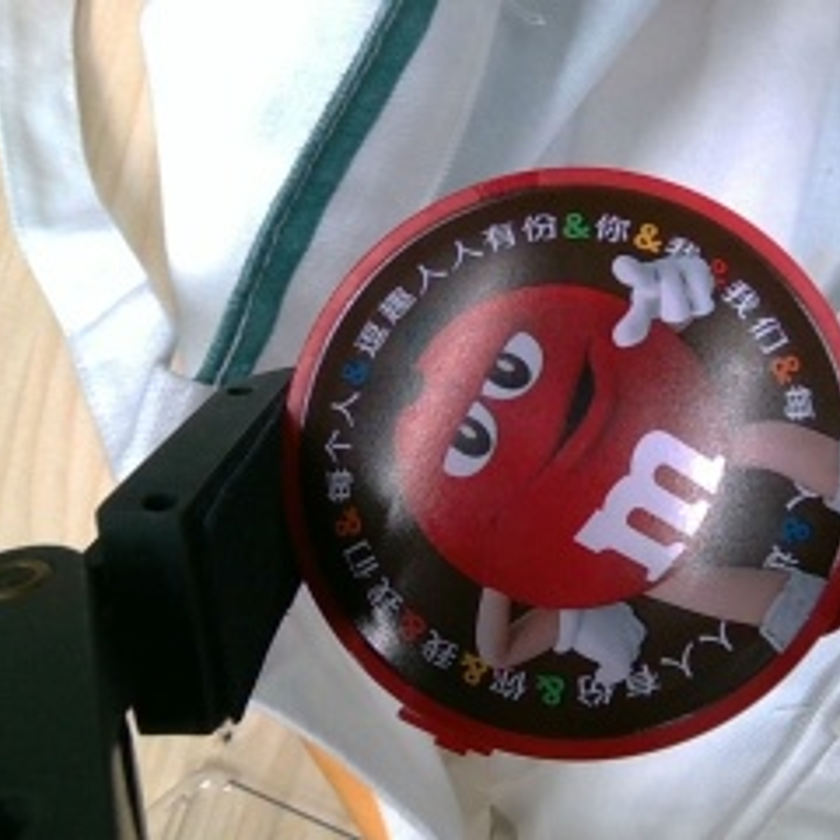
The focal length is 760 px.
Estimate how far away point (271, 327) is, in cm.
14.6
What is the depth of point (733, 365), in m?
0.075
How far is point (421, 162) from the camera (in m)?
0.154
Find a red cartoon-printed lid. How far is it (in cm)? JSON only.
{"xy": [582, 446], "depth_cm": 7.6}
